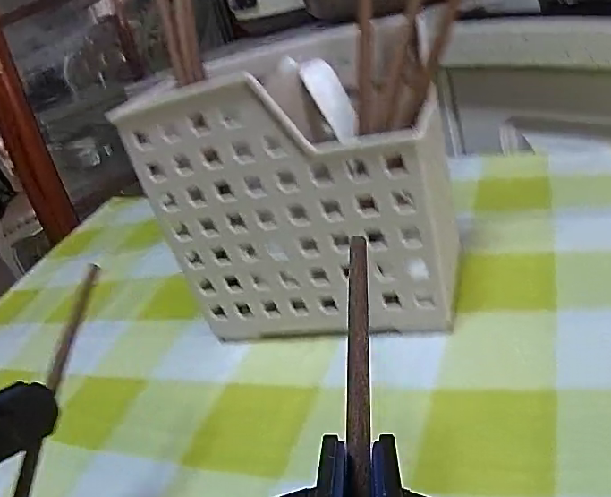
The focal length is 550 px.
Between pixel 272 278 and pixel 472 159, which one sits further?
pixel 472 159

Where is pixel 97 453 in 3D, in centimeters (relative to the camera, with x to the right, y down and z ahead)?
(-11.4, 10.6, 26.8)

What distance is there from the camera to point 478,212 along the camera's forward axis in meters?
0.374

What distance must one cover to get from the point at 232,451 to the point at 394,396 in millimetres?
80

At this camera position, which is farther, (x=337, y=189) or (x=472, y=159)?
(x=472, y=159)

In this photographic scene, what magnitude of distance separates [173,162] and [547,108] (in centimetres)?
43.1

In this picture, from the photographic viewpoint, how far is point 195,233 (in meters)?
0.283

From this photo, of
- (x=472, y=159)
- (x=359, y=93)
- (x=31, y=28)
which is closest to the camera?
(x=359, y=93)

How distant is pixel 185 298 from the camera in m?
0.388

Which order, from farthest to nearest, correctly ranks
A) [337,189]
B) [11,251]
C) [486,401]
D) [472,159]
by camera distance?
[11,251], [472,159], [337,189], [486,401]

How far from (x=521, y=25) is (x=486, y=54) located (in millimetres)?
51

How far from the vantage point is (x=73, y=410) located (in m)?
0.310

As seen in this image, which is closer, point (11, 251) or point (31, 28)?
point (31, 28)

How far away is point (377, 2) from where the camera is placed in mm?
853

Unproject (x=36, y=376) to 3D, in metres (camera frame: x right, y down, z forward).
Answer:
(-0.197, 0.086, 0.359)

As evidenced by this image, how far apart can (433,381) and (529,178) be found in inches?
8.84

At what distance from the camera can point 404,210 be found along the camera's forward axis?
9.51 inches

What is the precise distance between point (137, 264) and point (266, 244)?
0.237 metres

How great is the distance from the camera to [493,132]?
60.3cm

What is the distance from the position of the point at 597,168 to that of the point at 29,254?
2.325 m

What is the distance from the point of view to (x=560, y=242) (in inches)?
12.35

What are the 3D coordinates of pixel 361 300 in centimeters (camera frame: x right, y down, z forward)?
(1.7, 1.5, 16.3)

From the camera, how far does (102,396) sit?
0.312 meters
